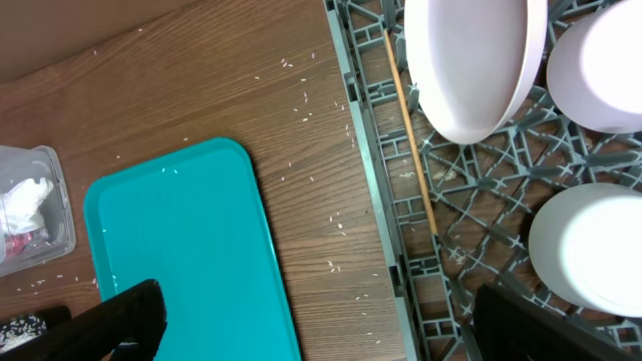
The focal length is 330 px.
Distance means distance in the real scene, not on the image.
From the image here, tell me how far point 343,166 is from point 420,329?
0.679 ft

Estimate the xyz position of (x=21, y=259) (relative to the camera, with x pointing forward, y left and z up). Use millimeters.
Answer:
(543, 500, -135)

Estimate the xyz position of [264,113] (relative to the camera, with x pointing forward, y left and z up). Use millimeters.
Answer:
(449, 74, 90)

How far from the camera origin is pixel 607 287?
0.260 metres

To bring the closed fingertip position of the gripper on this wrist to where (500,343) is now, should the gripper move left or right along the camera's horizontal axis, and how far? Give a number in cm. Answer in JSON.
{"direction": "right", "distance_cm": 4.7}

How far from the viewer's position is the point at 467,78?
0.949 feet

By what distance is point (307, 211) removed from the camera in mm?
431

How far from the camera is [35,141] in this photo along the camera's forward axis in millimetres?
566

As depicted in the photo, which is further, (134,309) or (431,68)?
(431,68)

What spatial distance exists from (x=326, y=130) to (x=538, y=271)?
10.84 inches

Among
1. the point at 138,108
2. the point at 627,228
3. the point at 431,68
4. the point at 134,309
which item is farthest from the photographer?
the point at 138,108

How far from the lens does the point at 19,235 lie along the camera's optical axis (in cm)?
52.6

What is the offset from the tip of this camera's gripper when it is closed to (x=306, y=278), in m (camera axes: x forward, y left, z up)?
(0.335, 0.015, -0.096)

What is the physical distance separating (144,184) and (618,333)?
611 millimetres

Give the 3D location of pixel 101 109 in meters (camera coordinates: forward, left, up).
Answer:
(0.527, 0.353, 0.114)

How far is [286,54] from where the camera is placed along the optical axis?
441mm

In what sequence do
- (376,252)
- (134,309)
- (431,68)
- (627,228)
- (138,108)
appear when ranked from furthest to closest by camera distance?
(138,108)
(376,252)
(431,68)
(627,228)
(134,309)

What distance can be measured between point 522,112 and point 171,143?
1.525 feet

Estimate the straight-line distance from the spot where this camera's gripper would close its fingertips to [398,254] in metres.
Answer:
0.261

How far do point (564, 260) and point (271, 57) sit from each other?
40.0cm

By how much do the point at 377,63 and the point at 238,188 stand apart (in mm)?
246

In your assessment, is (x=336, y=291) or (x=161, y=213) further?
(x=161, y=213)

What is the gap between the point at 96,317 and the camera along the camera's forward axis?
0.069m

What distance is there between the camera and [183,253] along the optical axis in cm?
47.9

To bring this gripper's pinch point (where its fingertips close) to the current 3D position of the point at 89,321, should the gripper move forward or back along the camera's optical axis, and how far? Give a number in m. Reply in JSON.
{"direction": "back", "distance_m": 0.027}

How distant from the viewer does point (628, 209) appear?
0.843 ft

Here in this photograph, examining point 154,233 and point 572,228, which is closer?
point 572,228
